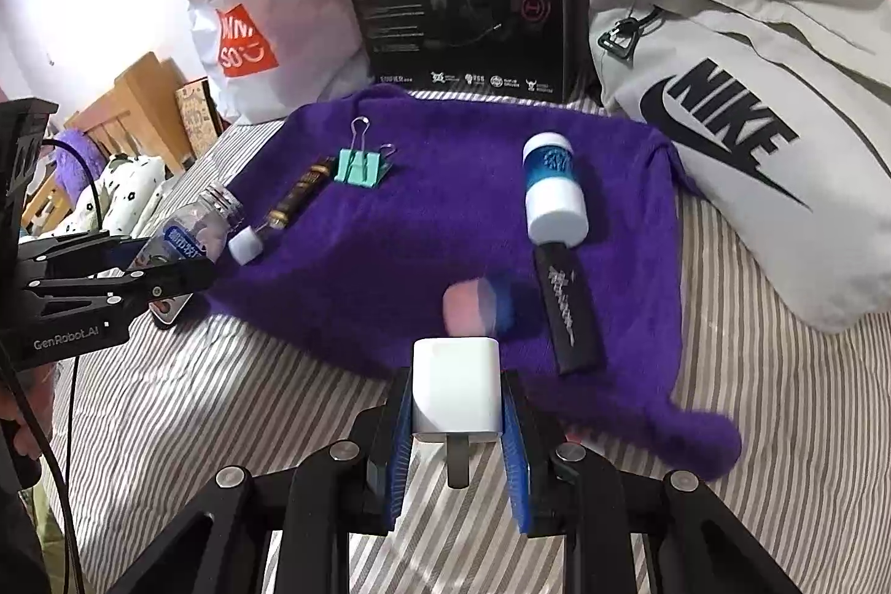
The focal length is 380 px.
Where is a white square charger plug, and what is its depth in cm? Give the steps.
Location: (457, 388)
Edges: (412, 412), (501, 412)
Size in the image = 501 - 412 = 89 px
Real size ~ 2.4 cm
Distance from the camera = focal length * real size / size in the image = 380 * 2.4 / 89 = 10.2 cm
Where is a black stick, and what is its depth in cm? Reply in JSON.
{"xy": [565, 308], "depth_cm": 19.2}
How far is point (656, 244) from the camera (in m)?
0.187
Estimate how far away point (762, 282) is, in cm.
19.4
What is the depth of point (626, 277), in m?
0.206
